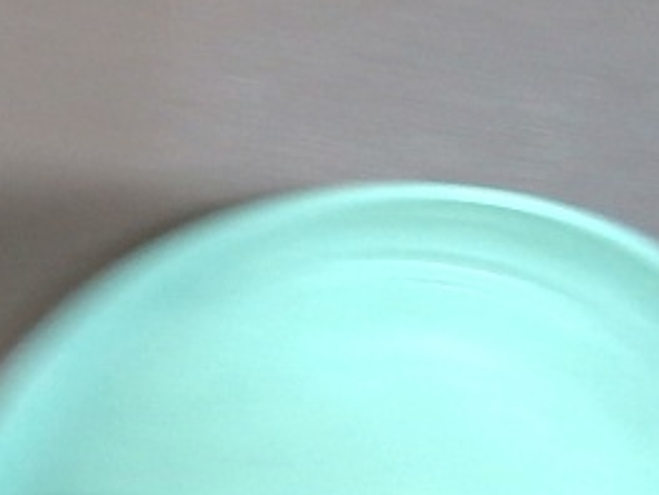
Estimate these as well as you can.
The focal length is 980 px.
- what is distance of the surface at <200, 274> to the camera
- Approximately 19.0cm.
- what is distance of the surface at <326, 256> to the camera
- Approximately 20.1cm.
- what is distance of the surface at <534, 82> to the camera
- Approximately 21.5cm.
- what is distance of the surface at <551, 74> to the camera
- Approximately 21.5cm.
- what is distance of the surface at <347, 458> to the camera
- Approximately 21.1cm.
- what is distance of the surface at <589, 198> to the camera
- Approximately 21.7cm.
